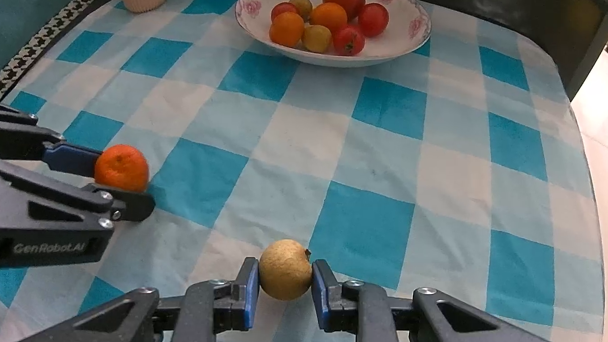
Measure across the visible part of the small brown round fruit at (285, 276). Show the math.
True span ~ 2.6 cm
Edge pixels: (281, 239), (288, 300)
Span in the image = sqrt((288 - 281)**2 + (300 - 239)**2) = 61 px
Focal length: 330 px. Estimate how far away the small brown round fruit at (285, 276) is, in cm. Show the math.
Depth = focal length * true span / span in the image = 330 * 2.6 / 61 = 14.1 cm
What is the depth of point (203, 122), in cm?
23.7
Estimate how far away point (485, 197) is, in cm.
19.7
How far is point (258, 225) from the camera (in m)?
0.193
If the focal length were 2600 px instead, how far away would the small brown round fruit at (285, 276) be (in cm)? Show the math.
Depth = focal length * true span / span in the image = 2600 * 2.6 / 61 = 110.8 cm
